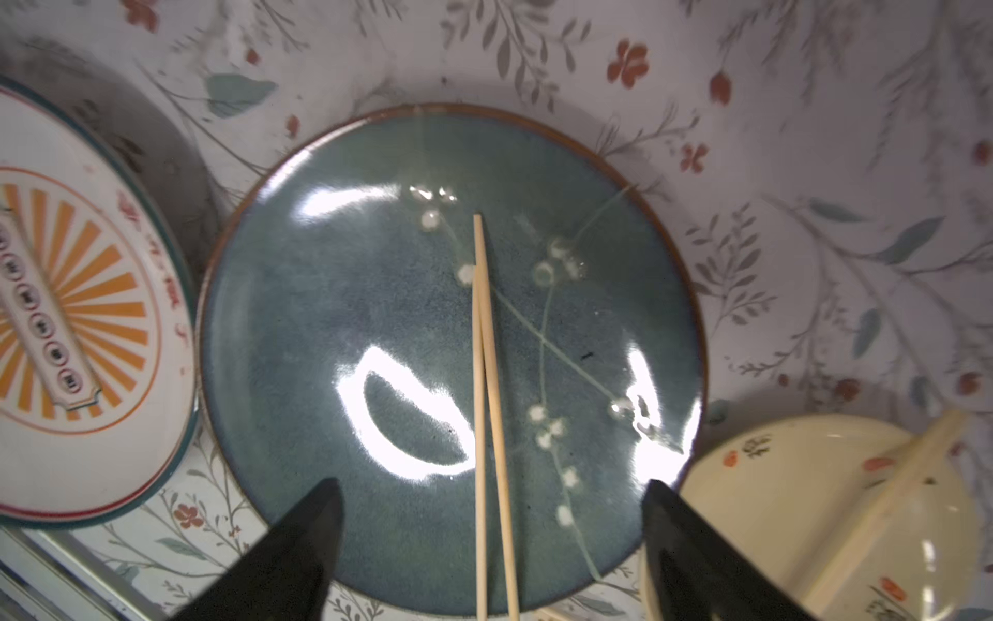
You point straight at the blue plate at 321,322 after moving 8 cm left and 1 cm up.
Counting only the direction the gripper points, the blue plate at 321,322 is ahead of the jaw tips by 7 cm.
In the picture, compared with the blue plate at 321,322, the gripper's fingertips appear lower.
